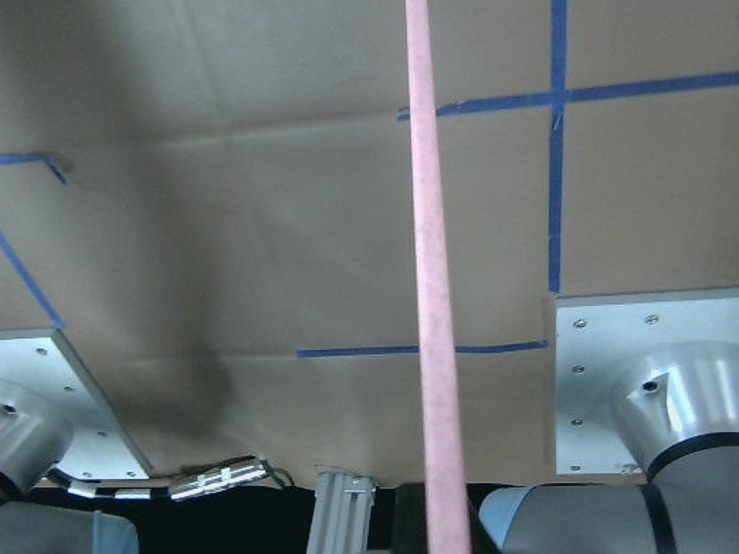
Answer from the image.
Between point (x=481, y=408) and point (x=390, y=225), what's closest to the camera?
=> Point (x=390, y=225)
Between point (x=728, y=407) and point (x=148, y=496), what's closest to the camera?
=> Point (x=728, y=407)
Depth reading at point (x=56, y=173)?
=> Roughly 54.6 cm
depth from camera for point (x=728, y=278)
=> Roughly 53.6 cm
